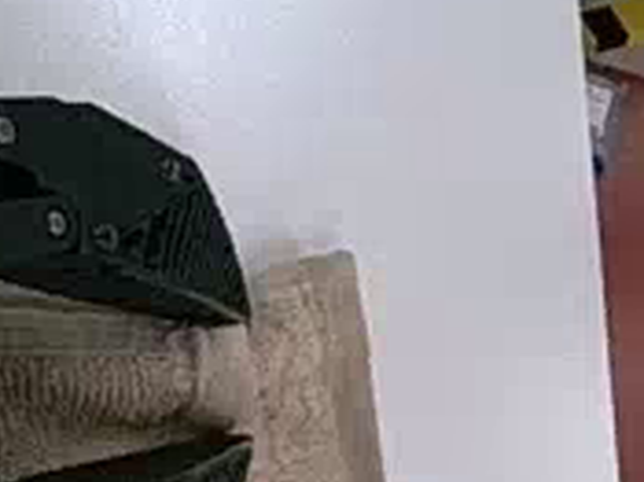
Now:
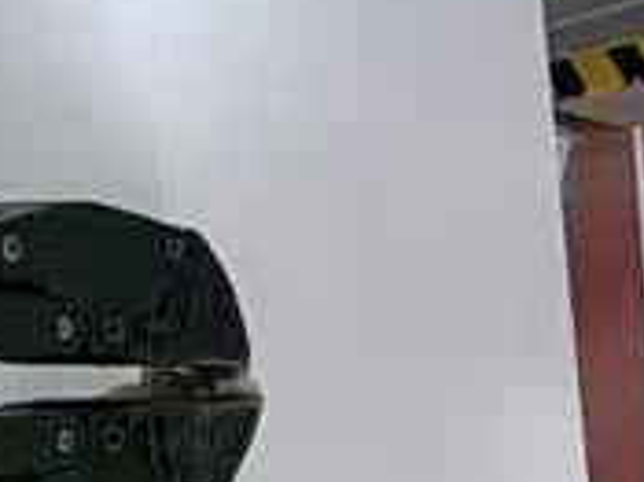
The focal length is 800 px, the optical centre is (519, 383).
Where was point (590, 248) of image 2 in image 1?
[631, 216]
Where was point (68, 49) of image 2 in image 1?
out of view
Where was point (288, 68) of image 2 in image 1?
out of view
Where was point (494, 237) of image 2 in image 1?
[482, 120]
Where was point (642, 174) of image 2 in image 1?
out of view
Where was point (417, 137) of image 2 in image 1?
out of view
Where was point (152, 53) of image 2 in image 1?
out of view
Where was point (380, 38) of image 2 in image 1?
out of view
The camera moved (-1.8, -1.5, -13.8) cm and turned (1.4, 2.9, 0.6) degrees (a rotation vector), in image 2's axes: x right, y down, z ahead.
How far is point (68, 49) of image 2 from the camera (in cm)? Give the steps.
Match in image 1: out of view, so can't triangulate
Depth by eye ≈ 25.4 cm
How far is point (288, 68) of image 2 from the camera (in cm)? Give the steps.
Match in image 1: out of view, so can't triangulate
Depth by eye ≈ 33.2 cm
